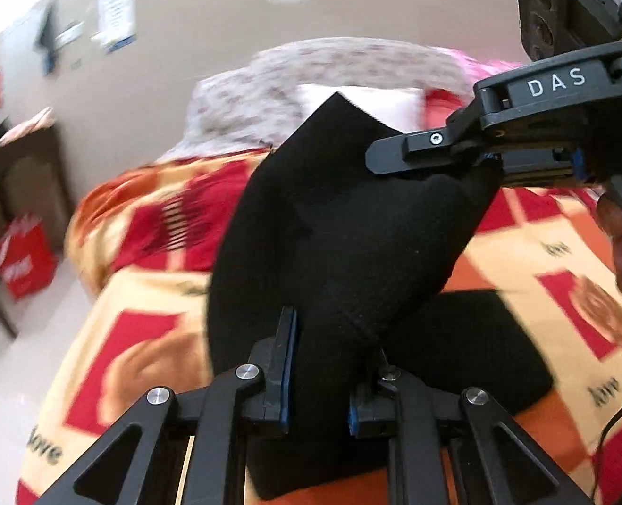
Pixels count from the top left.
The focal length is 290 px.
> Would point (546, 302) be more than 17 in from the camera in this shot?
Nope.
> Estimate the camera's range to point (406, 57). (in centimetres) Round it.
It's 87 cm away.
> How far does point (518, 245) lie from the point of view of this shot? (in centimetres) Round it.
Point (518, 245) sits about 35 cm away.
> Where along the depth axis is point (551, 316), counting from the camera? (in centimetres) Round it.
That's 24 cm.
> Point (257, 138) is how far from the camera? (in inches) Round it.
Somewhere near 35 in.
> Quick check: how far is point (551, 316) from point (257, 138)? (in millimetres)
Just about 914 mm.
